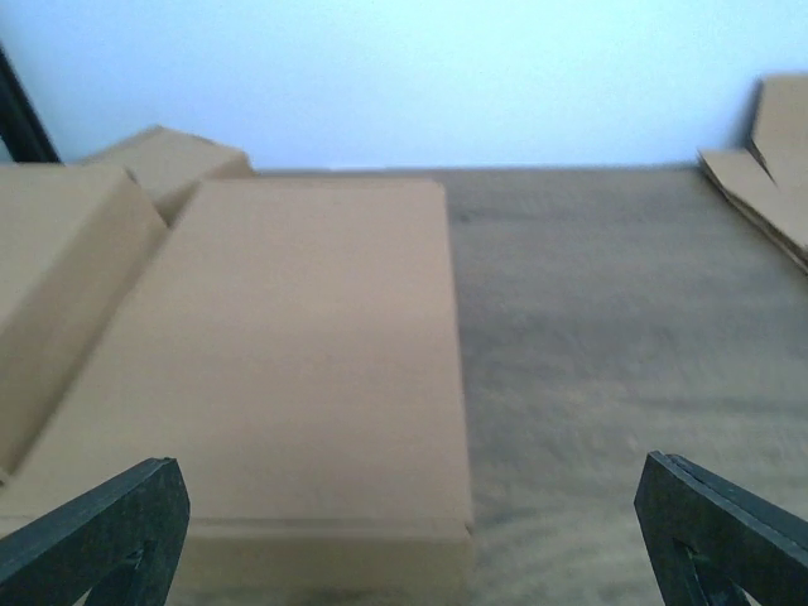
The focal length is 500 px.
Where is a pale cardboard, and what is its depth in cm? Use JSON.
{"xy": [279, 356], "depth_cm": 24.5}
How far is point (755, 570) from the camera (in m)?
0.06
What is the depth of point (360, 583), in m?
0.21
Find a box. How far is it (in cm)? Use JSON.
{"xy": [167, 160], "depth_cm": 39.3}
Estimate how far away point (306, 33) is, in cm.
45.0
